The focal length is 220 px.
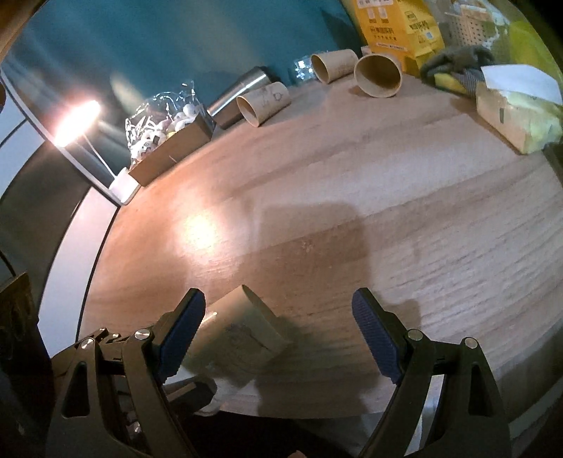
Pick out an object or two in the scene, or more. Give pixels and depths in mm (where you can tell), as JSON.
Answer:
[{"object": "pale paper cup", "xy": [242, 331], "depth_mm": 119}, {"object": "round wooden table", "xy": [352, 197], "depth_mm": 188}, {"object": "steel flask", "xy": [239, 87], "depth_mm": 386}, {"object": "cardboard box", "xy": [168, 154], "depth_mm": 457}, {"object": "yellow bag", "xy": [397, 24]}]

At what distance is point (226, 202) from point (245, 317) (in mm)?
186

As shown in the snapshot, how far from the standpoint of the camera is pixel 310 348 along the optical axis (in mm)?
135

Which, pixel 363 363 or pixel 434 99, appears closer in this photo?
pixel 363 363

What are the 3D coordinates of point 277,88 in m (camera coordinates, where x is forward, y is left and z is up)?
(0.335, 0.002, 0.260)

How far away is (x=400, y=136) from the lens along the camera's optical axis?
19.7 centimetres

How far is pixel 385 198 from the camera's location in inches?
6.71

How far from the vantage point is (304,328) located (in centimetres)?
14.6

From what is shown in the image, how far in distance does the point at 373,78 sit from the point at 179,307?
0.384 m

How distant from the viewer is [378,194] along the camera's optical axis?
0.176 m

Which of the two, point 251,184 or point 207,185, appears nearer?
point 251,184

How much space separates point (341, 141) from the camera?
0.238 metres

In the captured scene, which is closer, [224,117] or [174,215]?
[174,215]

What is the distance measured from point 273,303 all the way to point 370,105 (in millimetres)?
288

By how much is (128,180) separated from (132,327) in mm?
489

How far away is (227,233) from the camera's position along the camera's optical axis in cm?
24.2

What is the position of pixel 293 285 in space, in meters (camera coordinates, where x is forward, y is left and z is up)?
(0.170, -0.012, -0.044)

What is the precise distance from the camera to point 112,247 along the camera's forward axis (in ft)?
1.397
